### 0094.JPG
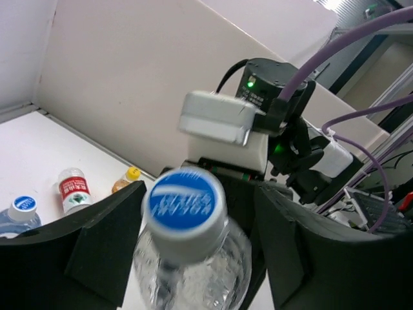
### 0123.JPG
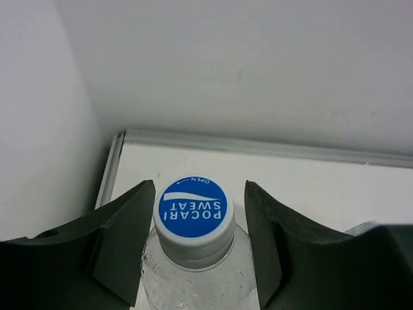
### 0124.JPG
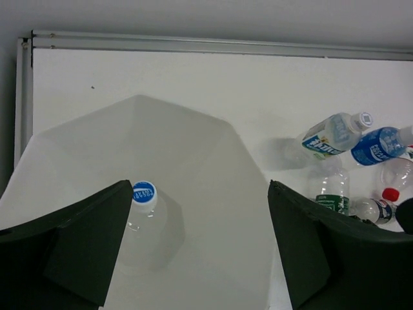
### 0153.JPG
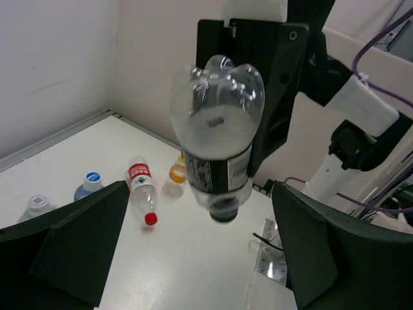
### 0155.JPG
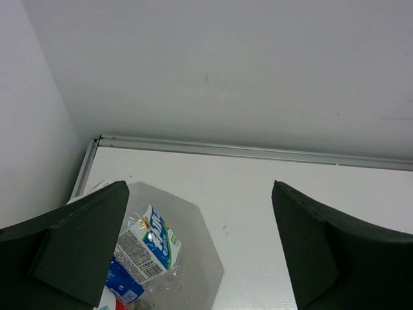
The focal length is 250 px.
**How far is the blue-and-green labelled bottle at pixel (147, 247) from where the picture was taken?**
I'd estimate 11.5 inches.

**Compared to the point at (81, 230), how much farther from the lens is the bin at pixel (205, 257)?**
8.9 inches more distance.

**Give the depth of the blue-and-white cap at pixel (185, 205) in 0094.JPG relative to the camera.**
It's 3.7 inches away.

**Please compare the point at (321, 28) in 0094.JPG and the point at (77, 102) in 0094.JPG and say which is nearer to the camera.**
Closer: the point at (77, 102) in 0094.JPG

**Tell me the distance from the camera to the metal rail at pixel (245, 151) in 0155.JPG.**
Somewhere near 30.6 inches.

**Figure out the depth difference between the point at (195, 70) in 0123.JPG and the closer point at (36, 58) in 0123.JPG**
6.2 inches more distance.

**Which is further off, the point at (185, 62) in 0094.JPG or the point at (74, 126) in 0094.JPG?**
It's the point at (74, 126) in 0094.JPG.

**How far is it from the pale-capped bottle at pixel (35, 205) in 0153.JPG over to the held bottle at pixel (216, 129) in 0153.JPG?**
Around 15.2 inches, point to point.

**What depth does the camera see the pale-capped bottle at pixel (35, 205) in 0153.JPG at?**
The depth is 15.8 inches.

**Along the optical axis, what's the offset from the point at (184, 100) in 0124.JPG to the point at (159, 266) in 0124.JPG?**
Roughly -4.4 inches.

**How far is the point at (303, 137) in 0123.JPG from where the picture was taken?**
Close to 30.6 inches.

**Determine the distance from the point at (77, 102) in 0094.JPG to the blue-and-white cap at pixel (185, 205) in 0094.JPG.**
My estimate is 35.4 inches.

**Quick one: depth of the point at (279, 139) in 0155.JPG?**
The camera is 31.6 inches from the point at (279, 139) in 0155.JPG.

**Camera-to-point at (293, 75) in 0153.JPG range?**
About 8.1 inches.

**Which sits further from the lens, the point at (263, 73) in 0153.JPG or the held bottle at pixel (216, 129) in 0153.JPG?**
My answer is the point at (263, 73) in 0153.JPG.

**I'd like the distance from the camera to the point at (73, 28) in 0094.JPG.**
The camera is 29.4 inches from the point at (73, 28) in 0094.JPG.

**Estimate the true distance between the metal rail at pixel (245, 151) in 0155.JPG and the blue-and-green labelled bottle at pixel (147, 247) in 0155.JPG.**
Straight line: 21.0 inches.

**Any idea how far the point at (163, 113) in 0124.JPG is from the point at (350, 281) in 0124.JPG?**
Estimated: 8.1 inches.

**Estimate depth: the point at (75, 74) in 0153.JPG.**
It's roughly 32.4 inches from the lens.

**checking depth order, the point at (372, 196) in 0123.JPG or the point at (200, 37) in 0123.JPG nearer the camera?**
The point at (200, 37) in 0123.JPG, it seems.

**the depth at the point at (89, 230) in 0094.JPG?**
3.2 inches or so.

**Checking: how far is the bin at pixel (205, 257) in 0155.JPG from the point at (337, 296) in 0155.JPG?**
The distance is about 10.5 inches.

